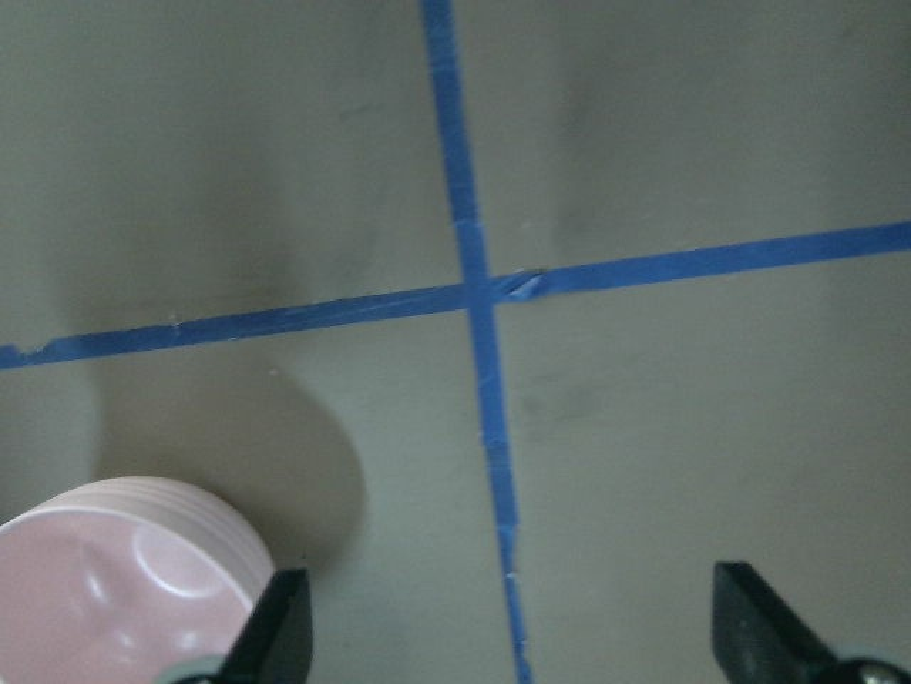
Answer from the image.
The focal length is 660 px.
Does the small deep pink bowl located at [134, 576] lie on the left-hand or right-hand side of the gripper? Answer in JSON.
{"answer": "left"}
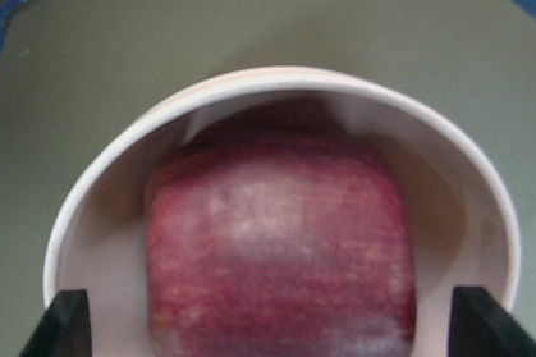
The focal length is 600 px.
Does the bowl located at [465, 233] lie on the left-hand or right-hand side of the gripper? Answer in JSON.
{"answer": "right"}
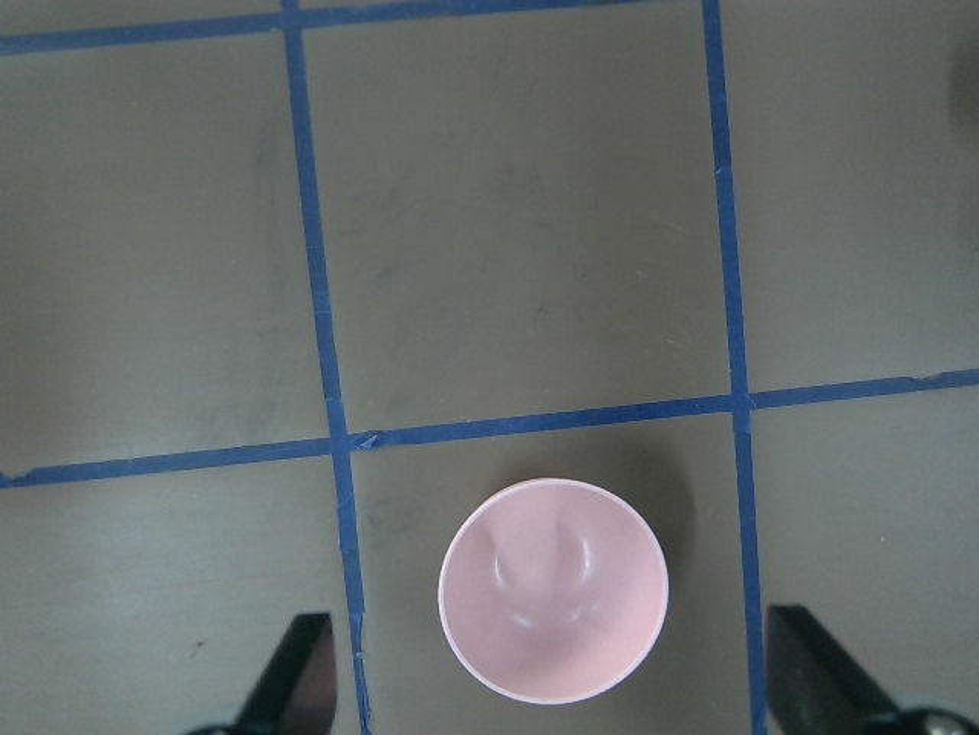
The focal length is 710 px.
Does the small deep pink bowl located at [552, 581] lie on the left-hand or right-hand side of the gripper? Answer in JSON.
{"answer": "right"}
